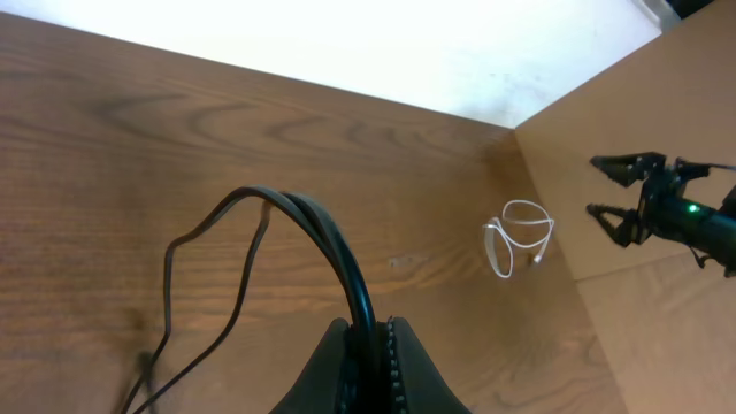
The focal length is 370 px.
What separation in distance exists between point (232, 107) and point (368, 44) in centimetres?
22.4

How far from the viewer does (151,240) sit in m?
0.38

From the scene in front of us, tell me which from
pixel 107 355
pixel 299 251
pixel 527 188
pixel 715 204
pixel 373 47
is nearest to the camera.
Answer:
pixel 107 355

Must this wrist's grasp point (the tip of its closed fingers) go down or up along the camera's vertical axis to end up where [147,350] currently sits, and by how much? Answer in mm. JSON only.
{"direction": "down", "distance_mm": 98}

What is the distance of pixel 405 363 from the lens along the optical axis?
6.9 cm

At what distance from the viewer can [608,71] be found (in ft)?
2.67

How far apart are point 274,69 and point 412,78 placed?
25.2cm

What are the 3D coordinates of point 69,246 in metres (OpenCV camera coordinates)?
(-0.274, 0.036, 0.336)

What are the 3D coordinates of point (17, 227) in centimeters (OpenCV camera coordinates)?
(-30.6, 1.7, 32.1)

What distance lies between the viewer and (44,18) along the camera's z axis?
0.40m

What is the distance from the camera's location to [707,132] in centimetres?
69.1

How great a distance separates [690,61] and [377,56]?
2.014ft

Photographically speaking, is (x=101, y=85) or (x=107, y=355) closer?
(x=107, y=355)

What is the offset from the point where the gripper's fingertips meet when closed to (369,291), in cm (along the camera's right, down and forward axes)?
(0.0, 8.2, 41.9)

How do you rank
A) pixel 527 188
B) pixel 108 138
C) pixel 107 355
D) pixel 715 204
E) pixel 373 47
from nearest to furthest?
pixel 107 355, pixel 108 138, pixel 373 47, pixel 715 204, pixel 527 188

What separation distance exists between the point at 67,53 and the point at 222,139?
0.583 feet

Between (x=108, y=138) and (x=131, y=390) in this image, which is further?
(x=108, y=138)

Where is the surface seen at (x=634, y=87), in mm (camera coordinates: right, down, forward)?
(555, -252, 779)

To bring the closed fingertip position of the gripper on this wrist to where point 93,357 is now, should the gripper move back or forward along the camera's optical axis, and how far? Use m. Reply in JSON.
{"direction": "forward", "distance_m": 0.221}

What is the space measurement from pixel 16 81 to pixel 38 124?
0.05 m

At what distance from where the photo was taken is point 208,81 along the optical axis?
493mm

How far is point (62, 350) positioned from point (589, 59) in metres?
0.96

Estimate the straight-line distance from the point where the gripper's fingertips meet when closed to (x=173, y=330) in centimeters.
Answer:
33.6

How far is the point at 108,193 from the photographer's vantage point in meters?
0.37

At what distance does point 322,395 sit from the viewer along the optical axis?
0.06 m

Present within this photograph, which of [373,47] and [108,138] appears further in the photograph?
[373,47]

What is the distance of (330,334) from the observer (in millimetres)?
82
